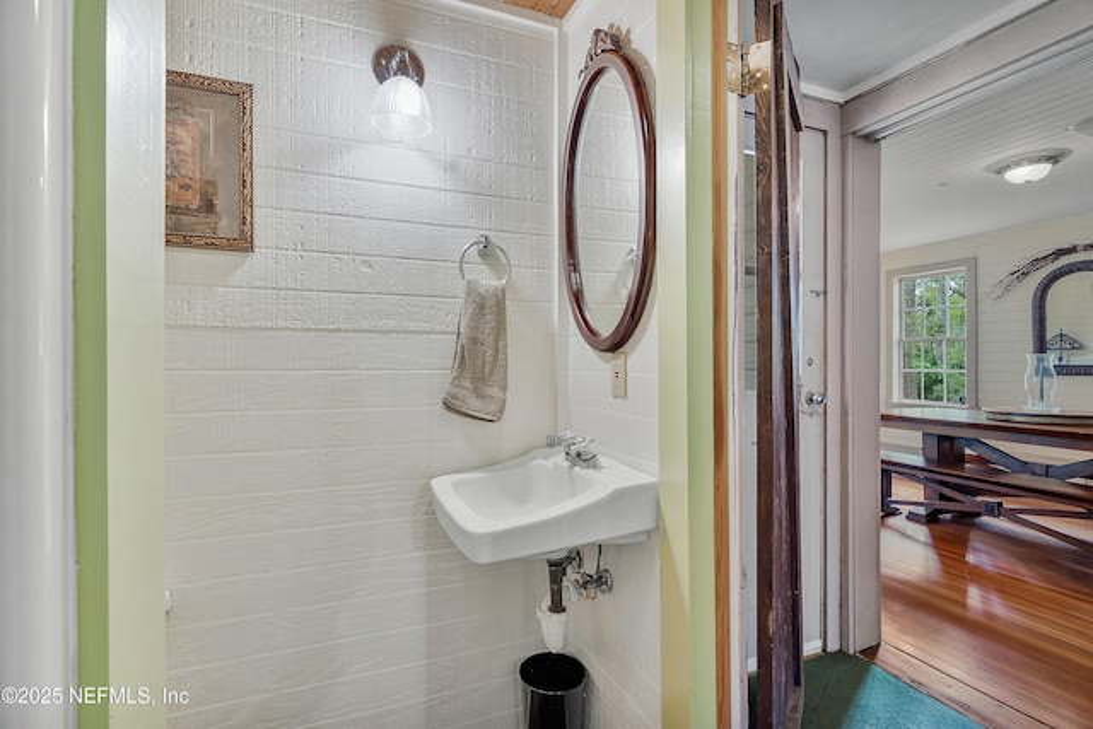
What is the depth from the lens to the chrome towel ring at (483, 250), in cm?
171.7
